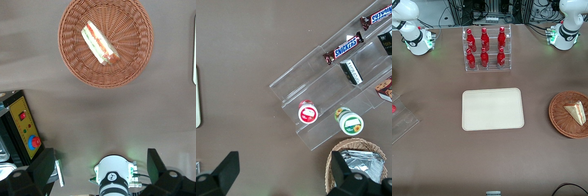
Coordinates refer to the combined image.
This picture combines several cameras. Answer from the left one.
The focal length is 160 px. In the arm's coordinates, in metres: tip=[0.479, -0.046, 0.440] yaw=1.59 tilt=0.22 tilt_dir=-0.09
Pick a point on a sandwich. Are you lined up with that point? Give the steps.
Sandwich: at (99, 43)
Going straight down, the gripper lands at: (112, 69)
Gap right in the image ≈ -0.031 m
Gap up in the image ≈ 0.092 m
Image right, in the arm's axes = (cos(yaw), sin(yaw)) = (cos(1.59), sin(1.59)) = (-0.019, 1.000)
Image up, in the arm's axes = (-sin(yaw), cos(yaw)) = (-1.000, -0.019)
Move = gap right × image right + gap up × image up = -0.031 × (-0.019, 1.000) + 0.092 × (-1.000, -0.019) = (-0.091, -0.033) m
Goal = tip + move = (0.479, -0.046) + (-0.091, -0.033) = (0.388, -0.079) m
Length of the move = √((-0.091)² + (-0.033)²) = 0.097 m
Lined up (within 0.02 m)? 0.097 ≥ 0.02, so no
